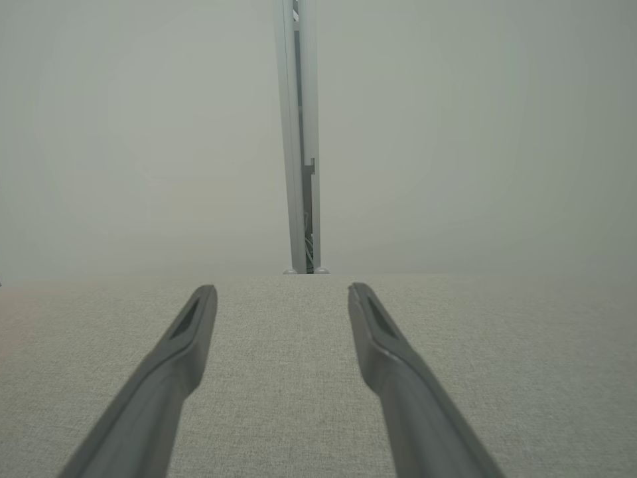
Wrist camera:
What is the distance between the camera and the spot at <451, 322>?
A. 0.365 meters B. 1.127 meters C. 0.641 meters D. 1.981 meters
A
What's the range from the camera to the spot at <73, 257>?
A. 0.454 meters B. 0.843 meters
B
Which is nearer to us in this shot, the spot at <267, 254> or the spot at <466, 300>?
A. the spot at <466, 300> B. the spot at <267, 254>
A
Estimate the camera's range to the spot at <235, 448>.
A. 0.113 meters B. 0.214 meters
B
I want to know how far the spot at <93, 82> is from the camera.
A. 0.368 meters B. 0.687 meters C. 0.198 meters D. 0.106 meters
B
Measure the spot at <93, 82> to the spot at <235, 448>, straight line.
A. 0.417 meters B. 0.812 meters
B
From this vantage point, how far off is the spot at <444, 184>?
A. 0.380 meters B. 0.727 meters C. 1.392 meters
B
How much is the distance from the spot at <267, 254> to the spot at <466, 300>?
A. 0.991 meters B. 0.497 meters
B
